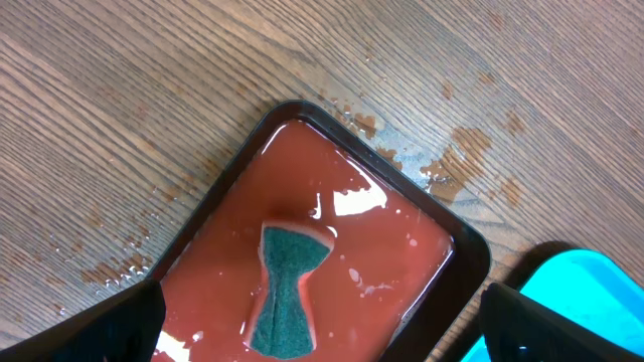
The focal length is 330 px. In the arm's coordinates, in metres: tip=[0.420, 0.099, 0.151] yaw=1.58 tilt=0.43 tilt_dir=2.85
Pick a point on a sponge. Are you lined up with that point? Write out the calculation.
Sponge: at (296, 246)
Going straight down, the gripper lands at: (294, 216)
Gap right in the image ≈ 0.000 m
Gap up in the image ≈ -0.017 m
Image right, in the arm's axes = (cos(yaw), sin(yaw)) = (cos(1.58), sin(1.58)) = (-0.009, 1.000)
Image up, in the arm's axes = (-sin(yaw), cos(yaw)) = (-1.000, -0.009)
Move = gap right · image right + gap up · image up = 0.000 · (-0.009, 1.000) + (-0.017) · (-1.000, -0.009) = (0.017, 0.000) m
Goal = tip + move = (0.420, 0.099) + (0.017, 0.000) = (0.437, 0.099) m
Length of the move = √(0.017² + 0.000²) = 0.017 m
Lined up (within 0.02 m)? 0.017 < 0.02, so yes
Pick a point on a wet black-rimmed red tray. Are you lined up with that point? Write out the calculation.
Wet black-rimmed red tray: at (457, 283)
Going straight down, the gripper lands at: (294, 216)
Gap right in the image ≈ 0.125 m
Gap up in the image ≈ -0.051 m
Image right, in the arm's axes = (cos(yaw), sin(yaw)) = (cos(1.58), sin(1.58)) = (-0.009, 1.000)
Image up, in the arm's axes = (-sin(yaw), cos(yaw)) = (-1.000, -0.009)
Move = gap right · image right + gap up · image up = 0.125 · (-0.009, 1.000) + (-0.051) · (-1.000, -0.009) = (0.050, 0.125) m
Goal = tip + move = (0.420, 0.099) + (0.050, 0.125) = (0.470, 0.224) m
Length of the move = √(0.050² + 0.125²) = 0.135 m
Lined up (within 0.02 m)? 0.135 ≥ 0.02, so no
